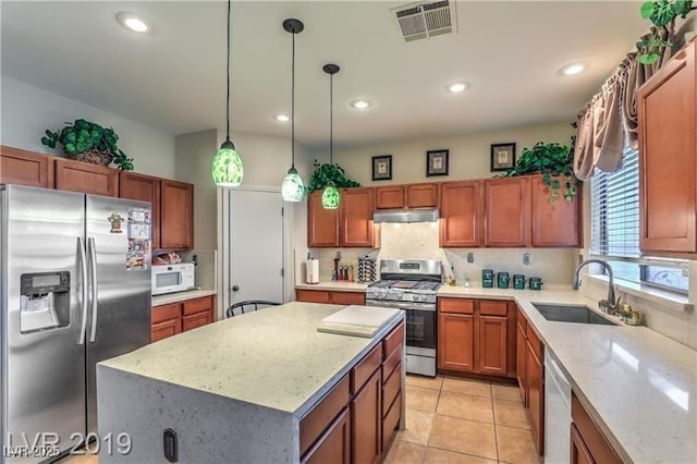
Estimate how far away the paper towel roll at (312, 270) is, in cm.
426.2
